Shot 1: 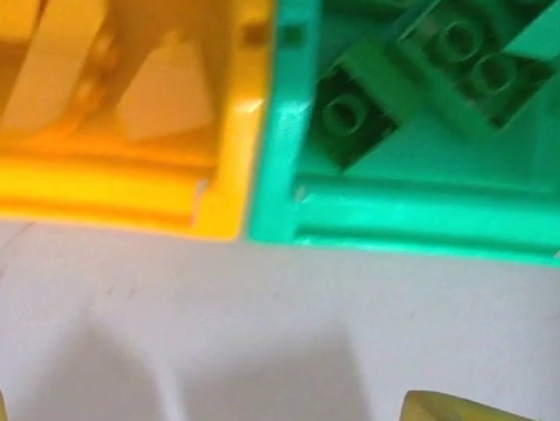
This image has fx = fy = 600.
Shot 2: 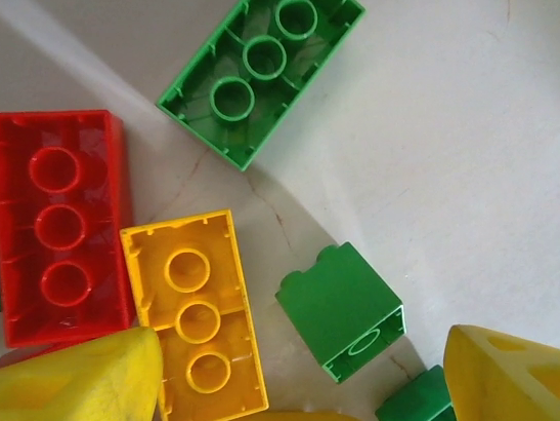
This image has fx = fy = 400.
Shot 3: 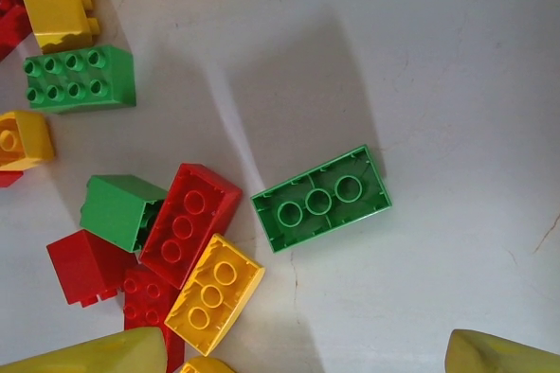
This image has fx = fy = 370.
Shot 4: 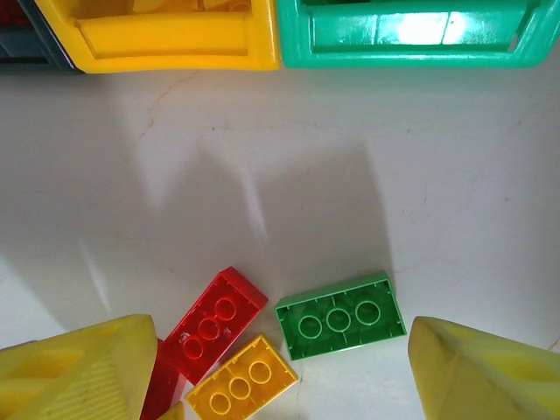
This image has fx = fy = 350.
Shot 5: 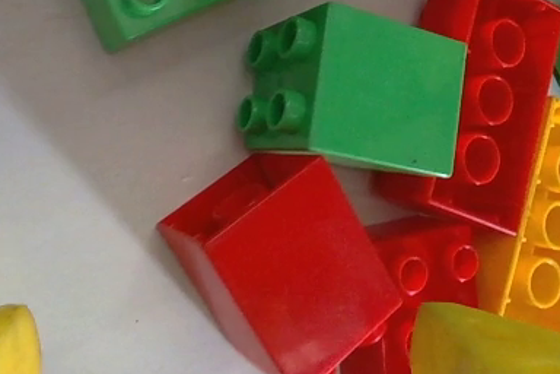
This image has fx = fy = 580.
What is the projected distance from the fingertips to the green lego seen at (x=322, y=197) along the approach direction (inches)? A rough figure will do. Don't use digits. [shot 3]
four inches
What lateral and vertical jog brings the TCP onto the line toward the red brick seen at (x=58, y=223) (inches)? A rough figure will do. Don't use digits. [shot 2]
left: three inches / up: one inch
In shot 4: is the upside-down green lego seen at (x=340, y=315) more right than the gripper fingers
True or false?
true
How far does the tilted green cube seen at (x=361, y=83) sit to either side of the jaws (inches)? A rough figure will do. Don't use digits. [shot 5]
right: one inch
